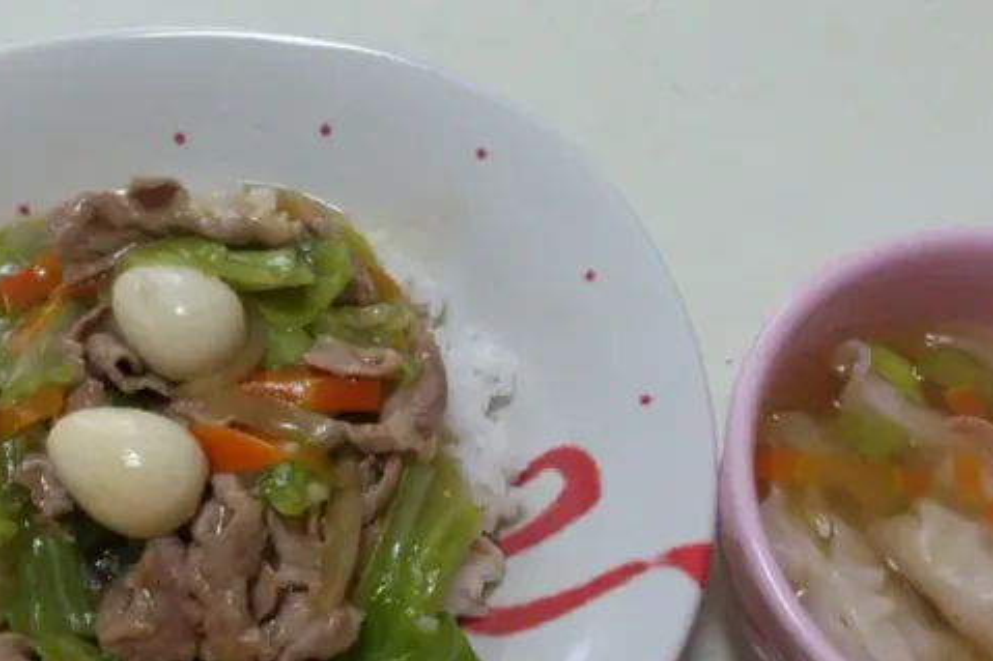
### How far is the pork slice located at (156, 218) located from the dumpling located at (894, 630)?
169 mm

### How far away from the viewer does the dumpling located at (894, 630) sit?
408 mm

### Guess how far the carrot slice located at (318, 390) is from the lens.
436 mm

### depth of the pork slice located at (156, 218)
440 mm

### what depth is the surface at (96, 347) at
429 mm

### Which object lies further away from the lens, the surface at (220, 516) or the surface at (158, 106)?
The surface at (158, 106)

### how far away is the surface at (59, 608) from the camera in this shot
425 mm

